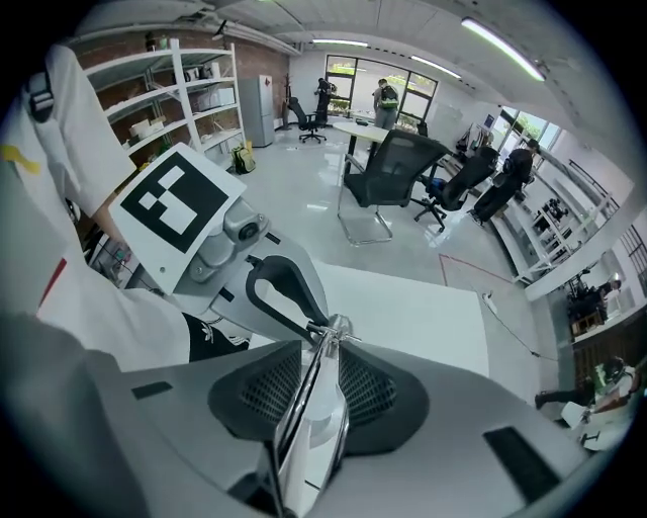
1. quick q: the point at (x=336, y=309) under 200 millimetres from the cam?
No
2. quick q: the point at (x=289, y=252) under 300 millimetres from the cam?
Yes
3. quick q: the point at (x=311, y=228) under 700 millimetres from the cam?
No
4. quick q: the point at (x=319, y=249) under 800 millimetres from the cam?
No
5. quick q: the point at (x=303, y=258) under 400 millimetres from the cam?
Yes
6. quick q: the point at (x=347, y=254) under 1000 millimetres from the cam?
No
